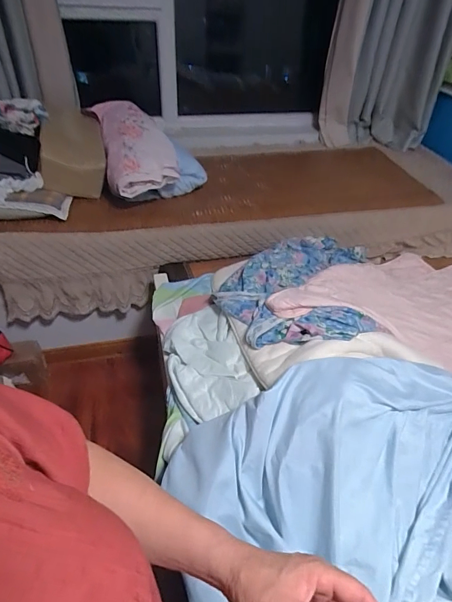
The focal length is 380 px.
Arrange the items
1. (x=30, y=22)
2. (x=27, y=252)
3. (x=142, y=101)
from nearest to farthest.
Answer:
1. (x=27, y=252)
2. (x=30, y=22)
3. (x=142, y=101)

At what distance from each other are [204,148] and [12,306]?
1101 mm

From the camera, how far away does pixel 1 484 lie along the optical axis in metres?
0.235

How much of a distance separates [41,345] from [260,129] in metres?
1.480

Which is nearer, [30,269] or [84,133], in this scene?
[30,269]

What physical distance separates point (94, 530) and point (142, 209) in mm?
1227

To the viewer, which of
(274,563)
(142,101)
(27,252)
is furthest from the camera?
(142,101)

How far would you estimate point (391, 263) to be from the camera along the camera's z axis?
1592mm

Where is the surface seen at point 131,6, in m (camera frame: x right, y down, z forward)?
(-0.407, -1.269, 1.621)

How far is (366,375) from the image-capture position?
81.5 cm

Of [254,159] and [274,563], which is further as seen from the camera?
[254,159]

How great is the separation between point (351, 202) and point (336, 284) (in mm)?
521

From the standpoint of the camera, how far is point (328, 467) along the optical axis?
0.726 meters

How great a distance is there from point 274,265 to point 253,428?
0.610m

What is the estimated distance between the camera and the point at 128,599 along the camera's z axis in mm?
247

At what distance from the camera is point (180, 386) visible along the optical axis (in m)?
0.965

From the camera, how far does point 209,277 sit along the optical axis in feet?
4.294

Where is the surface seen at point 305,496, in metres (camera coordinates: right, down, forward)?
(0.152, 0.375, 0.720)

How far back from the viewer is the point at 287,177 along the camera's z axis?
153.4cm

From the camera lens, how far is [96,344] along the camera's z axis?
64.66 inches

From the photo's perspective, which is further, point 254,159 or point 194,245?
point 254,159

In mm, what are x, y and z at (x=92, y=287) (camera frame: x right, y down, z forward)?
(-488, -48, 1379)

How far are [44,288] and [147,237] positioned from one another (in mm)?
418
